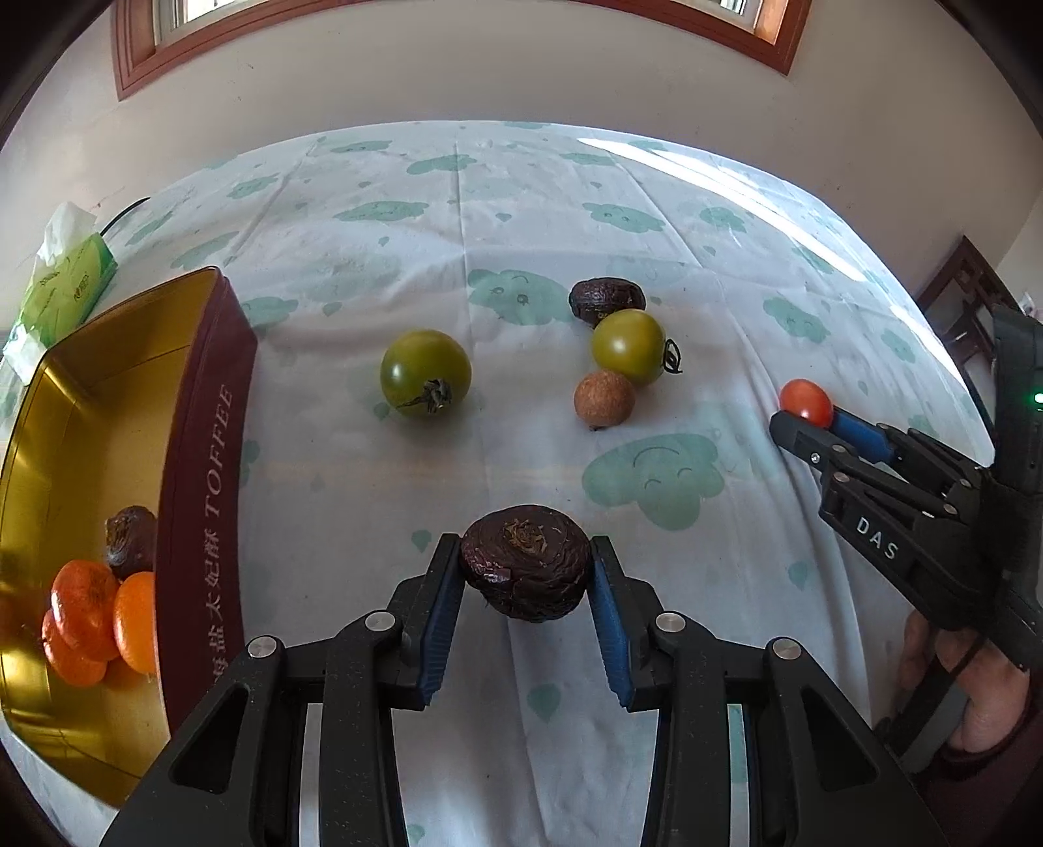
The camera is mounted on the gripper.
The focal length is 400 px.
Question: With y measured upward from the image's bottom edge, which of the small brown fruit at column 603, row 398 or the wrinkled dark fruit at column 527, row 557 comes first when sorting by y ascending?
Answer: The wrinkled dark fruit.

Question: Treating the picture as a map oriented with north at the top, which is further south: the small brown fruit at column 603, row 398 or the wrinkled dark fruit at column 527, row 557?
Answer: The wrinkled dark fruit.

